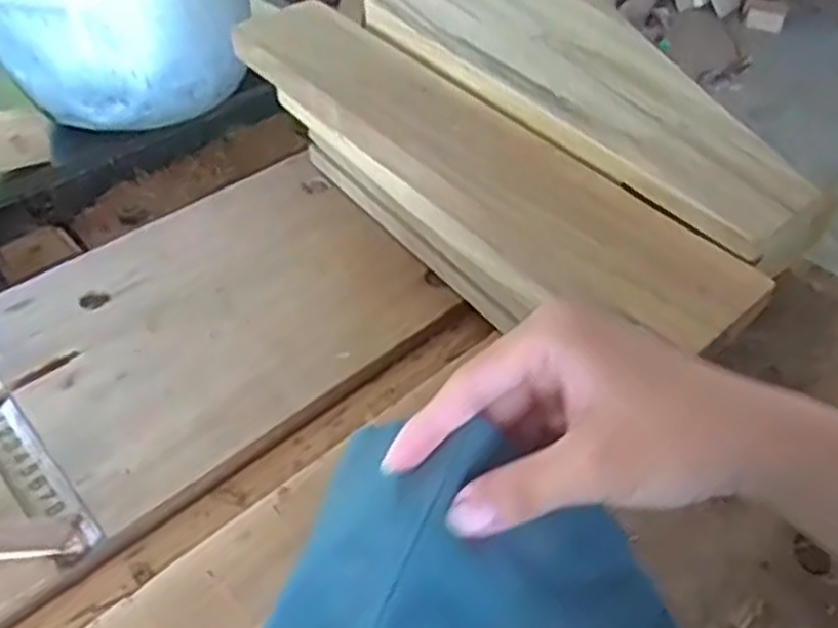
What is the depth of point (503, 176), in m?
0.450
